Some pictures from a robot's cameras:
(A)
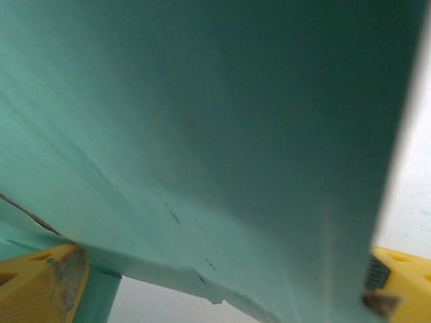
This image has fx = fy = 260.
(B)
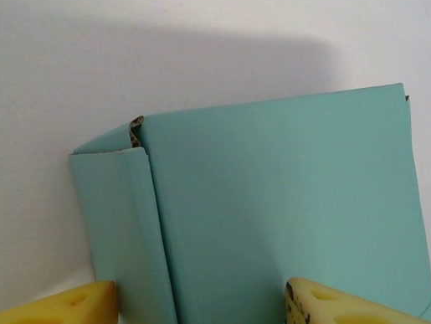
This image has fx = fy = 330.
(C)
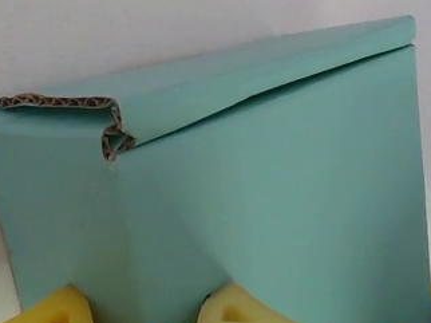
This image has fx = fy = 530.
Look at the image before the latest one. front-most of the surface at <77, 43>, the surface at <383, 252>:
The surface at <77, 43>
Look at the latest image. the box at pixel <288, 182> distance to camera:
104 mm
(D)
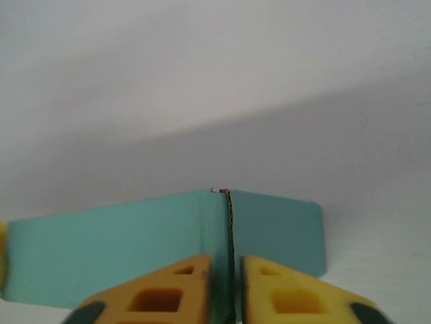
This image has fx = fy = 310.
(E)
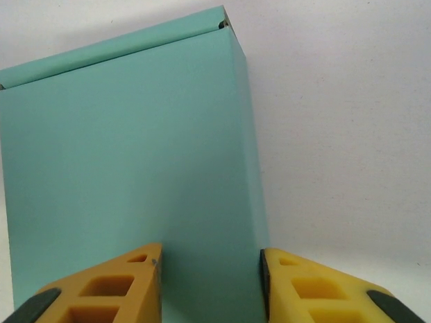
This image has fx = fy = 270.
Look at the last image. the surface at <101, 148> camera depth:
100 mm
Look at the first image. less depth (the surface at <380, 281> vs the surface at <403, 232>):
The surface at <380, 281>
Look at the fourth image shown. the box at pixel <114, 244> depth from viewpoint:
132 mm
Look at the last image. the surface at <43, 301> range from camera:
60 mm
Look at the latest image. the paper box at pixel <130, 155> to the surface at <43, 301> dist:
50 mm
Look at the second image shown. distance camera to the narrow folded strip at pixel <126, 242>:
79 mm
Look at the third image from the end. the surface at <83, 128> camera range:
76 mm
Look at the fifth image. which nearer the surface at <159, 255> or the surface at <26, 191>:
The surface at <159, 255>
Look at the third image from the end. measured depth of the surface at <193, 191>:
83 mm
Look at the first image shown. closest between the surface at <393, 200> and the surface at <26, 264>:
The surface at <26, 264>
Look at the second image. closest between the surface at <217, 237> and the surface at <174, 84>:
The surface at <217, 237>
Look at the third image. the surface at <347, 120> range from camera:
119 mm
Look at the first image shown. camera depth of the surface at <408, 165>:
185 mm
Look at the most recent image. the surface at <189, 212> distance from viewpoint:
89 mm
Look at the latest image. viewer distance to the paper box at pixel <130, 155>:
96 mm
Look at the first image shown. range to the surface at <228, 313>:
156 mm
